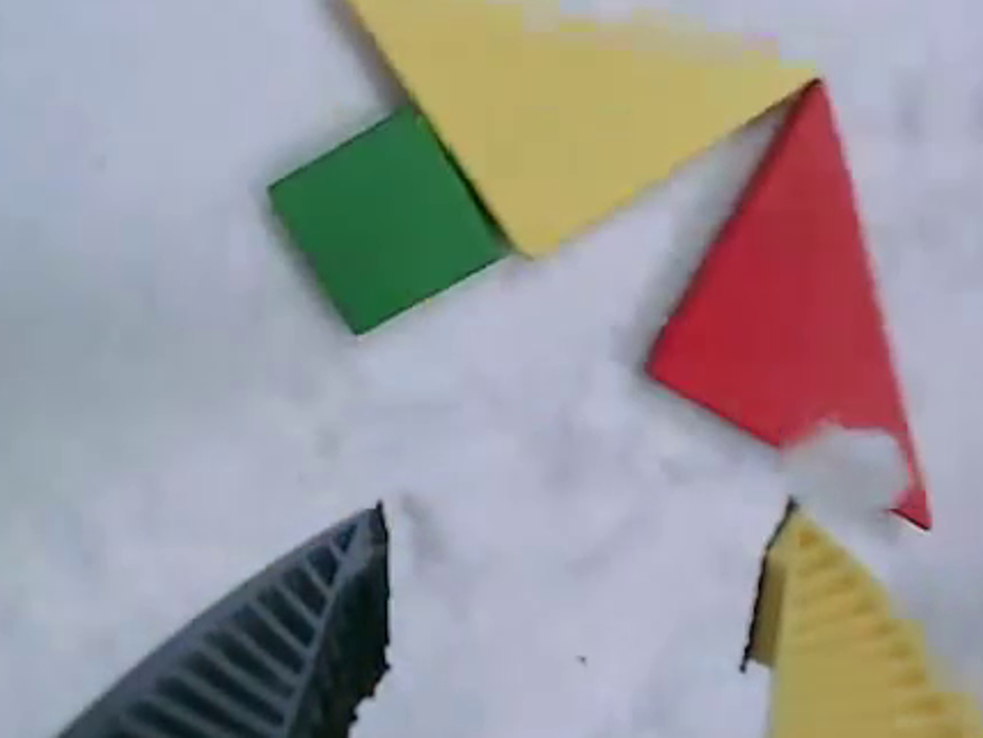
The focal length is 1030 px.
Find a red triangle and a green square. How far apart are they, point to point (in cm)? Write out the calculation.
Red triangle: pixel (782, 303), depth ≈ 20.7 cm
Green square: pixel (386, 218), depth ≈ 20.6 cm
Difference across the image ≈ 8.1 cm
Depth difference = 20.7 - 20.6 = 0.1 cm
Straight-line distance = √(difference across the image² + depth difference²) = √(8.1² + 0.1²) = 8.1 cm
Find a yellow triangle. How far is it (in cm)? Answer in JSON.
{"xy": [564, 113], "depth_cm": 20.2}
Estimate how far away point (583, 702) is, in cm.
23.4
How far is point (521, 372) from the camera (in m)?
0.22
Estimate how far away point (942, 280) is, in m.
0.21
